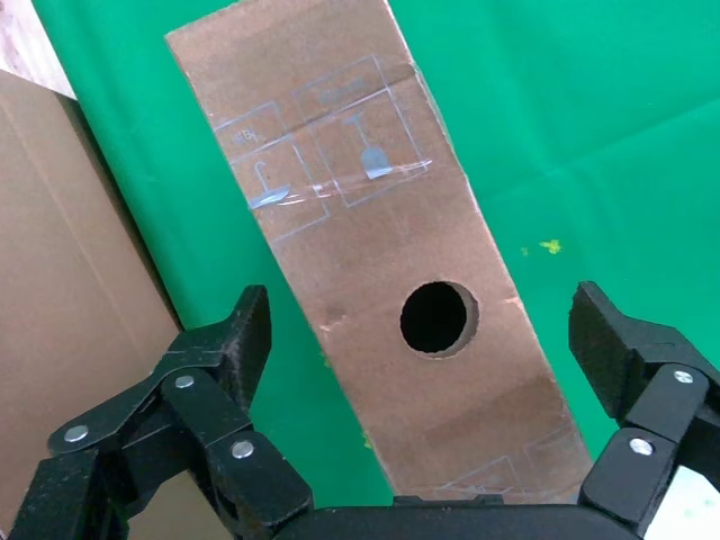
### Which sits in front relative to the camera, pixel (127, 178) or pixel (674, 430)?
pixel (674, 430)

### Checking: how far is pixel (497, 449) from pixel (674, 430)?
about 6.5 cm

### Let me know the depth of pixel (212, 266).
about 33.2 cm

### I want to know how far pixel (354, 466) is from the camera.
about 37.7 cm

